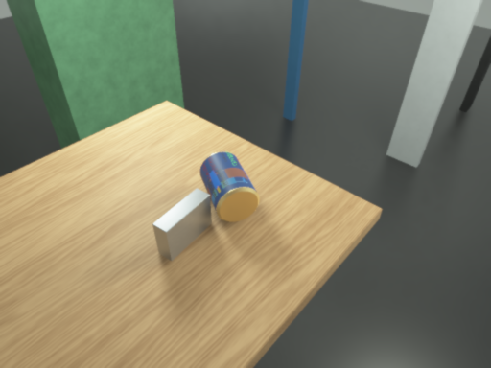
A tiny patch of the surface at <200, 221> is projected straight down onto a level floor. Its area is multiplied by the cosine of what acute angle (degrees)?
90
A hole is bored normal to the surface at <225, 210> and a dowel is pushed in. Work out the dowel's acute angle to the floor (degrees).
0
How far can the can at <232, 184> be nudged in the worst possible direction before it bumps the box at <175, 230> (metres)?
0.006
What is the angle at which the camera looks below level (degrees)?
41
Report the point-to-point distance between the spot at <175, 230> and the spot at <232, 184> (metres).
0.116
